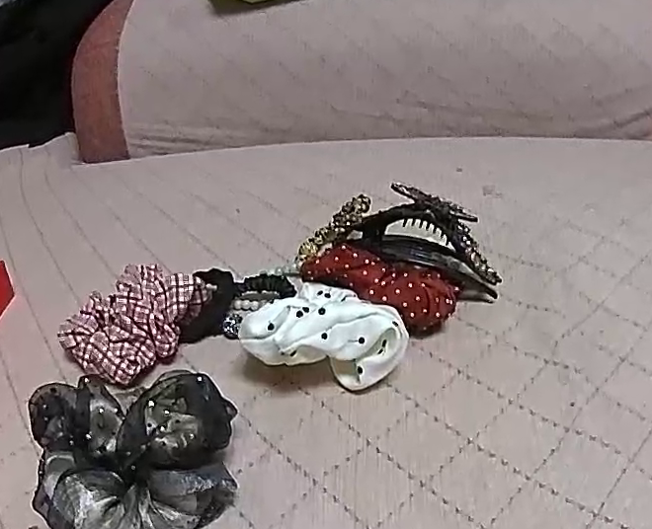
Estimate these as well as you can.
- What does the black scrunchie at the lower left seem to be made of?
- It seems to be made of a sheer, gauzy fabric with small bead-like dots.
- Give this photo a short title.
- Hair accessories on a quilted cover
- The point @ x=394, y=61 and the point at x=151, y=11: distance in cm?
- Around 30.8 cm, point to point.
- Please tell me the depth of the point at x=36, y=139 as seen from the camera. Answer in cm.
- Depth: 76.5 cm.
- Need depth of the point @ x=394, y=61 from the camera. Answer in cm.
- Somewhere near 62.8 cm.
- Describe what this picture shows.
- Several scrunchies, including checked, white dotted, red dotted and sheer black ones, lie with a dark hair claw clip and some beaded items on a pale pinkish fabric surface with a diamond stitch pattern.
